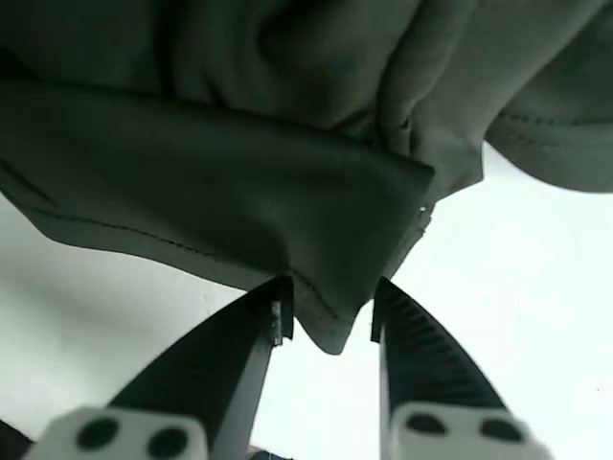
I'd like the distance from the camera to the spot at pixel (246, 81). Reply in plain English. The spot at pixel (246, 81) sits about 11.2cm away.
I'd like the distance from the camera to the spot at pixel (143, 386). Reply in plain English. The spot at pixel (143, 386) sits about 8.6cm away.
I'd like the distance from the camera to the spot at pixel (404, 63). Reply in plain English. The spot at pixel (404, 63) sits about 10.6cm away.
I'd like the distance from the camera to the spot at pixel (313, 96). Reply in plain English. The spot at pixel (313, 96) sits about 11.2cm away.
I'd like the distance from the camera to the spot at pixel (174, 92). Reply in plain English. The spot at pixel (174, 92) sits about 11.4cm away.
